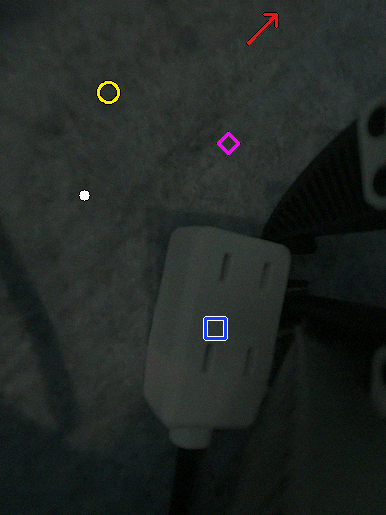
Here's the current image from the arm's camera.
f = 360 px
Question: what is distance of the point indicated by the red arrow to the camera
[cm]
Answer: Approximately 11.7 cm.

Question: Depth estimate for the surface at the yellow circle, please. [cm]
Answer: Looks like 9.5 cm.

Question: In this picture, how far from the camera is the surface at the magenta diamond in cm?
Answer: It's roughly 11.0 cm from the lens.

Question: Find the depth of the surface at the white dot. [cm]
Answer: I'd say 9.3 cm.

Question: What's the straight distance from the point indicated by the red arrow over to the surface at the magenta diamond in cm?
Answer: Close to 4.7 cm.

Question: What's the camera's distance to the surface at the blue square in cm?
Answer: 8.6 cm.

